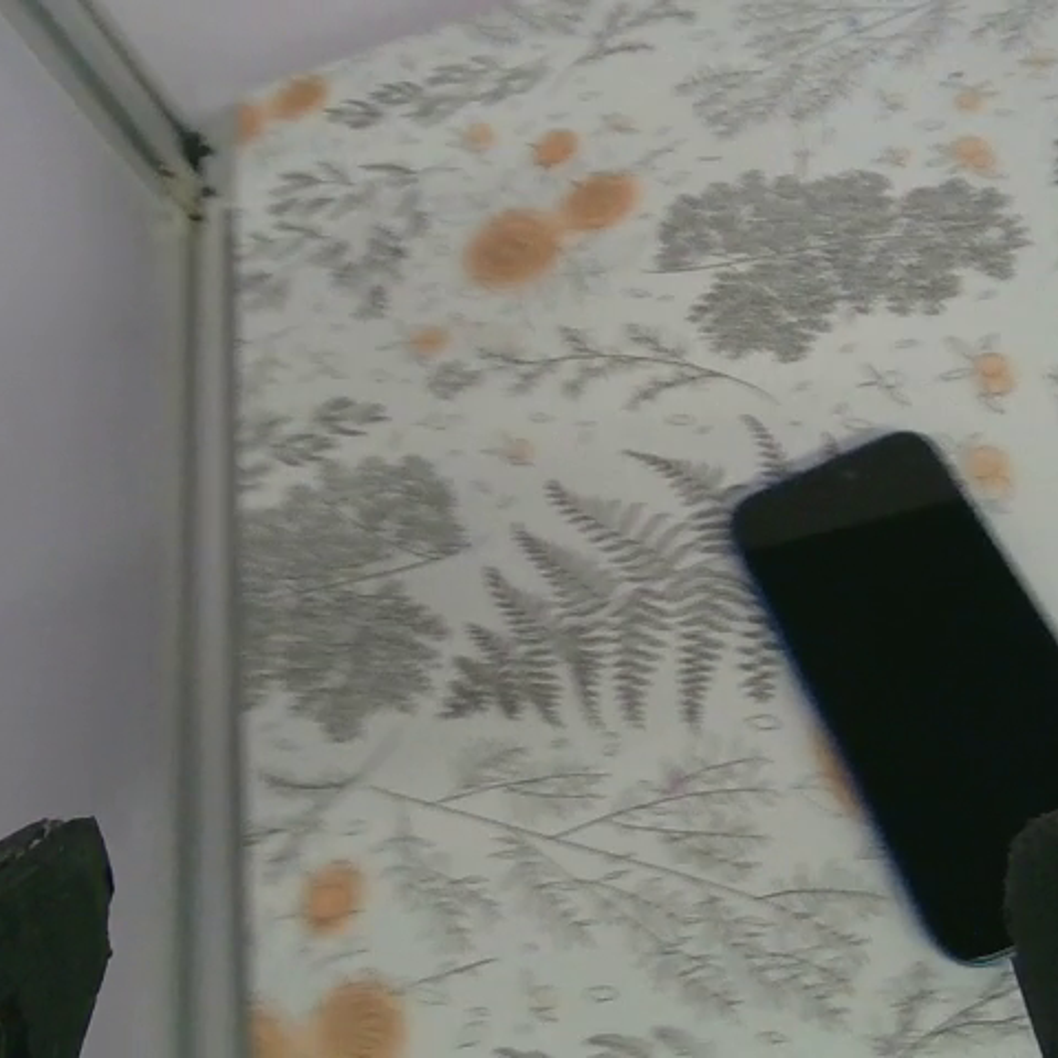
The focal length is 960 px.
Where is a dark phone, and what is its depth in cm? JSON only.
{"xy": [977, 743], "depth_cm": 26.3}
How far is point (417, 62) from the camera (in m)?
0.451
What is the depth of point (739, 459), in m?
0.324
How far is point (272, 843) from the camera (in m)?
0.307
